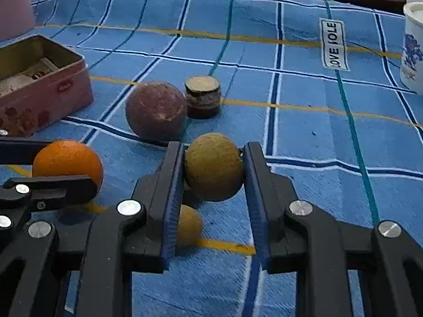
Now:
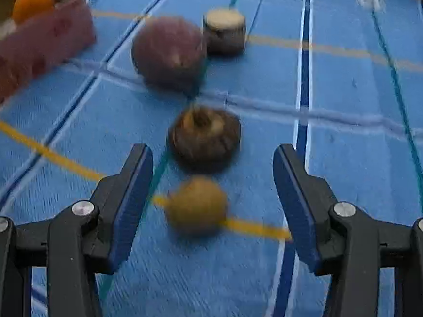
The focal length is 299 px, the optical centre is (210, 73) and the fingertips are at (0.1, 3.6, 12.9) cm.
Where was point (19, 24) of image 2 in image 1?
[25, 82]
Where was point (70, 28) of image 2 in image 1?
[71, 88]
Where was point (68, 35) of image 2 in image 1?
[69, 95]
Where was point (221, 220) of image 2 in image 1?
[196, 239]
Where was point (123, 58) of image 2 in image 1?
[117, 117]
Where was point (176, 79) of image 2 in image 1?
[161, 135]
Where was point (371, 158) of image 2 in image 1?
[325, 192]
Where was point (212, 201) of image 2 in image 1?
[189, 224]
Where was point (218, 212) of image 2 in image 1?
[194, 232]
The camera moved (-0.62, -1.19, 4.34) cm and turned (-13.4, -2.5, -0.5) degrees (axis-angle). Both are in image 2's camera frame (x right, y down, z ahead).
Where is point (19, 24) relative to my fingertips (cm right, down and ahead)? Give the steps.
In image 1: (25, 82)
Lens distortion: too large to triangulate
Depth ≈ 26.8 cm
Right of the camera ≈ -20.4 cm
Down from the camera ≈ -5.3 cm
Offset = (right, down, depth) - fingertips = (-20.4, -5.3, 26.8) - (0.1, 3.6, 12.9) = (-20.5, -8.9, 13.9) cm
Between the fingers? no
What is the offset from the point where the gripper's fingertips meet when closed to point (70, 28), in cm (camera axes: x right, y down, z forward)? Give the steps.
In image 1: (71, 88)
Lens distortion: large, but it mostly cancels out here
Without the rotation = (71, 88) rotated by (13.4, 2.5, 0.5) degrees = (85, 17)
Parallax in x = 85 - 70 = 15 px
Pixels from centre = 85 - 210 = -125 px
Depth = (focal length × move right - pixels from centre × move ahead) / parallax = (299 × (-0.62) - (-125) × 4.34) / 15 = (-185.38 - (-542.5)) / 15 = 357.12 / 15 = 23.8 cm
Right of the camera ≈ -12.2 cm
Down from the camera ≈ -4.0 cm
Offset = (right, down, depth) - fingertips = (-12.2, -4.0, 23.8) - (0.1, 3.6, 12.9) = (-12.3, -7.6, 10.9) cm
Between the fingers? no
